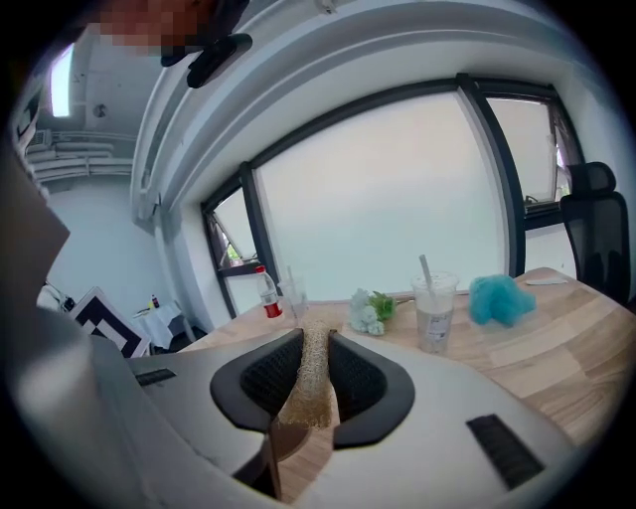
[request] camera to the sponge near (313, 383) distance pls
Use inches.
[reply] Depth: 3.4 inches.
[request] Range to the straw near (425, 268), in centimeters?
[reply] About 24.3 centimeters.
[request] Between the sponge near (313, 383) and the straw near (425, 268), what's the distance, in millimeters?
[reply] Looks like 264 millimeters.
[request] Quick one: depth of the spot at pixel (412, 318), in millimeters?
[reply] 365 millimeters.
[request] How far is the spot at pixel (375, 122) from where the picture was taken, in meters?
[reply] It's 0.681 meters away.
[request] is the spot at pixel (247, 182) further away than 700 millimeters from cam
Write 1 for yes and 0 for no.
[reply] 1
